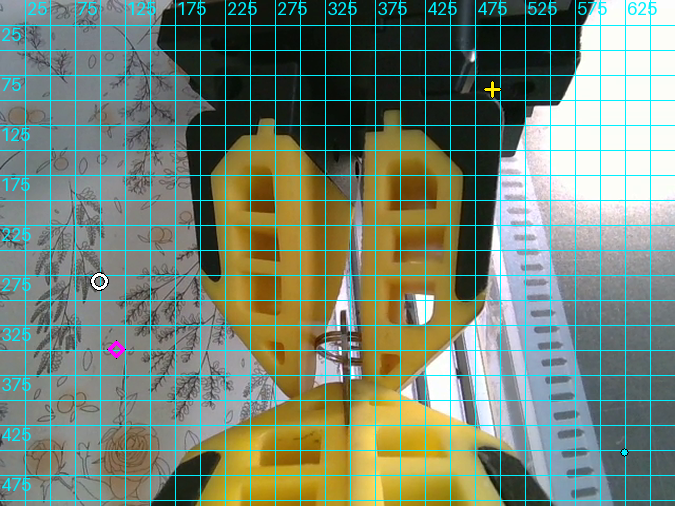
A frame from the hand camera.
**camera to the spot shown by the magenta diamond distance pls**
22.2 cm.

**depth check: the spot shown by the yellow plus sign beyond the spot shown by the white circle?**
No.

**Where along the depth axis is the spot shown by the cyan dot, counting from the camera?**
26.1 cm.

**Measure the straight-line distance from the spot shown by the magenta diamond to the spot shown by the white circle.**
4.0 cm.

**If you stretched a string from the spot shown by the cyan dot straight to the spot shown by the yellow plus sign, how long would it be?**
27.2 cm.

